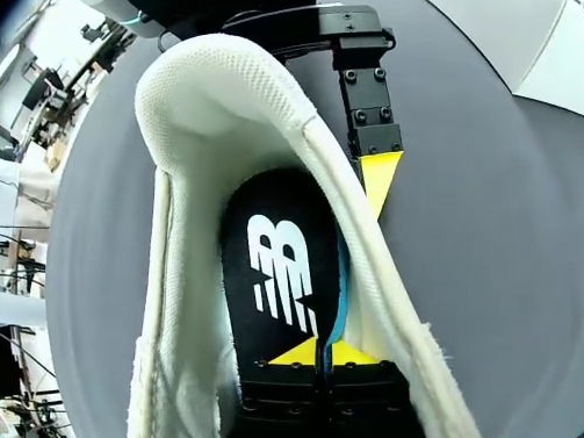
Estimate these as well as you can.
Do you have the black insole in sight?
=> Yes
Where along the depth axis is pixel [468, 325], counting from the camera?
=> About 105 millimetres
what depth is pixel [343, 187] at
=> About 65 millimetres
